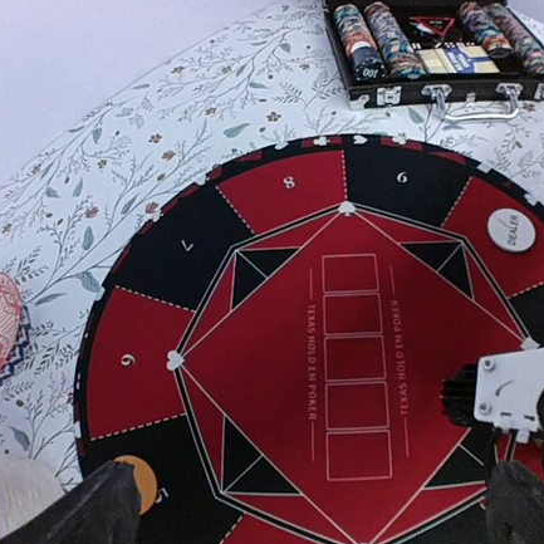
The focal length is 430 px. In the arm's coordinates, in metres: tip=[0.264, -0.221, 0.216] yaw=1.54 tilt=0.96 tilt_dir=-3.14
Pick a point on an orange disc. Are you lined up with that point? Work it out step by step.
Orange disc: at (145, 476)
Going straight down, the gripper lands at: (327, 494)
Offset right in the image: about -0.137 m
Offset up in the image: about 0.006 m
Image right, in the arm's axes = (cos(yaw), sin(yaw)) = (cos(1.54), sin(1.54)) = (0.031, 1.000)
Image up, in the arm's axes = (-sin(yaw), cos(yaw)) = (-1.000, 0.031)
Move = offset right * image right + offset up * image up = -0.137 * (0.031, 1.000) + 0.006 * (-1.000, 0.031) = (-0.010, -0.137) m
New position = tip + move = (0.264, -0.221) + (-0.010, -0.137) = (0.254, -0.358) m
Distance to move = sqrt((-0.010)^2 + (-0.137)^2) = 0.137 m
Lined up (within 0.02 m)? 0.137 >= 0.02, so no
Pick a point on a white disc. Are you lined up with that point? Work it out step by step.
White disc: at (510, 229)
Going straight down, the gripper lands at: (327, 494)
Offset right in the image: about 0.172 m
Offset up in the image: about 0.215 m
Image right, in the arm's axes = (cos(yaw), sin(yaw)) = (cos(1.54), sin(1.54)) = (0.031, 1.000)
Image up, in the arm's axes = (-sin(yaw), cos(yaw)) = (-1.000, 0.031)
Move = offset right * image right + offset up * image up = 0.172 * (0.031, 1.000) + 0.215 * (-1.000, 0.031) = (-0.210, 0.179) m
New position = tip + move = (0.264, -0.221) + (-0.210, 0.179) = (0.054, -0.042) m
Distance to move = sqrt((-0.210)^2 + 0.179^2) = 0.276 m
Lined up (within 0.02 m)? 0.276 >= 0.02, so no
